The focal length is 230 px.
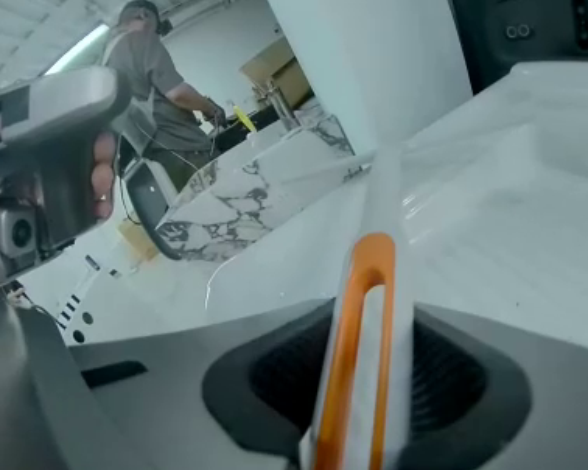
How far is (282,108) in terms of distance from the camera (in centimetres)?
62.0

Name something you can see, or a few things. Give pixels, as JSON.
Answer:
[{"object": "squeegee", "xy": [352, 416]}]

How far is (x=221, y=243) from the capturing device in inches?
21.36

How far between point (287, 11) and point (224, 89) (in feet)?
10.693

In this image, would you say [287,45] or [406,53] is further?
[287,45]

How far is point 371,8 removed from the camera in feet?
0.755

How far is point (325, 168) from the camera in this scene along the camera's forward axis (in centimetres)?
50.4

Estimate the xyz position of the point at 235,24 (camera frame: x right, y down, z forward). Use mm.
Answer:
(-1026, -2817, 2593)

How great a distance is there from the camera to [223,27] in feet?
8.518

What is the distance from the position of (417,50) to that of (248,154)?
0.656 m

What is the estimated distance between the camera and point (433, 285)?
0.477ft

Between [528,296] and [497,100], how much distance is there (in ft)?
0.738

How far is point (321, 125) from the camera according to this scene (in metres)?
0.456

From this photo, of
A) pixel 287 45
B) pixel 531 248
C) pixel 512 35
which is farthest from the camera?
pixel 287 45

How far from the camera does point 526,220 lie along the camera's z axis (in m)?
0.126

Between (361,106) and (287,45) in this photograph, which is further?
(287,45)

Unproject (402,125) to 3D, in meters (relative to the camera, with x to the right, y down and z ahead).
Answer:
(0.171, -0.179, 0.327)

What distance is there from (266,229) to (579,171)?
546 mm
